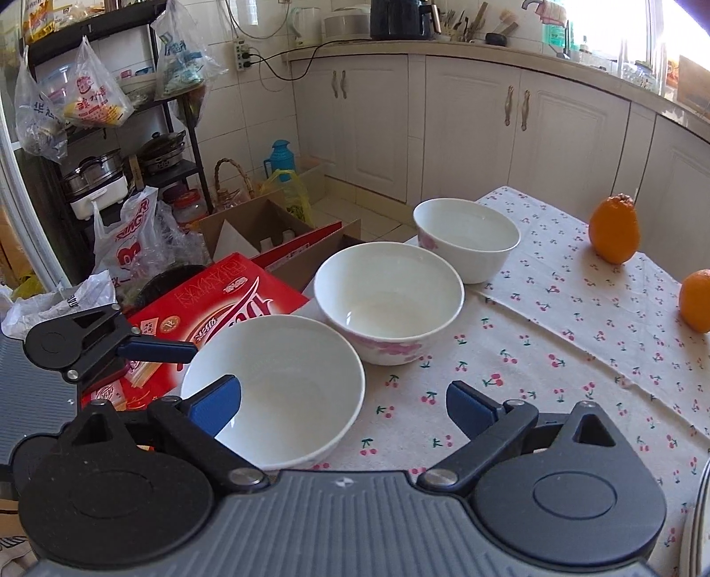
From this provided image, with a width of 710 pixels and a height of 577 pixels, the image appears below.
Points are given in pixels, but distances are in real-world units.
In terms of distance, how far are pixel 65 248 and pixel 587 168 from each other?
1.813 metres

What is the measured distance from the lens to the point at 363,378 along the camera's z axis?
18.4cm

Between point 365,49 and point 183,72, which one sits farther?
point 365,49

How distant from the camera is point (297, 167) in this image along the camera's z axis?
172.0 cm

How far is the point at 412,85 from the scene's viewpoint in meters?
1.072

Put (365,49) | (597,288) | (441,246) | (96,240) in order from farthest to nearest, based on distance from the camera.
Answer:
(365,49)
(96,240)
(597,288)
(441,246)

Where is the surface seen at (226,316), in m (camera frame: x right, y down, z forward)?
(-0.189, 0.019, 0.511)

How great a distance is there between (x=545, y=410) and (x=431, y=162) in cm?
123.3

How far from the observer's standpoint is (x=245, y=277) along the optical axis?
585 millimetres

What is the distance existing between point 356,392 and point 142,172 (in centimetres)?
143.6

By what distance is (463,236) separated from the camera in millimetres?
348

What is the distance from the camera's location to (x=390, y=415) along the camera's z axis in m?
0.223

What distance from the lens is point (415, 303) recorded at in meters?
0.283

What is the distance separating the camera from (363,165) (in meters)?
1.528

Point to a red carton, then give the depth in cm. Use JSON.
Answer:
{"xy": [213, 311], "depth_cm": 52.2}

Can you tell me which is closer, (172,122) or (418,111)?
(418,111)

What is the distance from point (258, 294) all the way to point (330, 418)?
1.257ft

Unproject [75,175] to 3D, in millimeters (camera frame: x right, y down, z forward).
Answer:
(-945, -455, 812)
